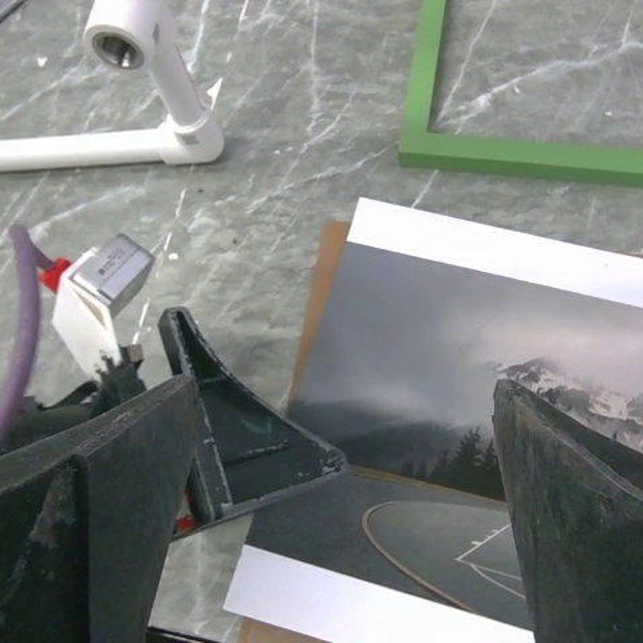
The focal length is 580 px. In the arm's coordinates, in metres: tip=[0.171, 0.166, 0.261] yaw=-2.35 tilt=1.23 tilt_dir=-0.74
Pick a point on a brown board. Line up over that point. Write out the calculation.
Brown board: pixel (319, 294)
Spot straight below the gripper: (404, 480)
Error right in the picture: about -0.060 m
Error up in the picture: about 0.135 m
Picture right, in the arm's axes = (cos(yaw), sin(yaw)) = (cos(-2.35), sin(-2.35)) = (-0.703, -0.711)
Picture up, in the arm's axes = (-sin(yaw), cos(yaw)) = (0.711, -0.703)
Move = error right * picture right + error up * picture up = -0.060 * (-0.703, -0.711) + 0.135 * (0.711, -0.703) = (0.138, -0.052) m
Target = tip + move = (0.171, 0.166) + (0.138, -0.052) = (0.309, 0.114) m
Distance to move = sqrt(0.138^2 + (-0.052)^2) = 0.147 m
Already lined up (within 0.02 m)? 0.147 >= 0.02, so no
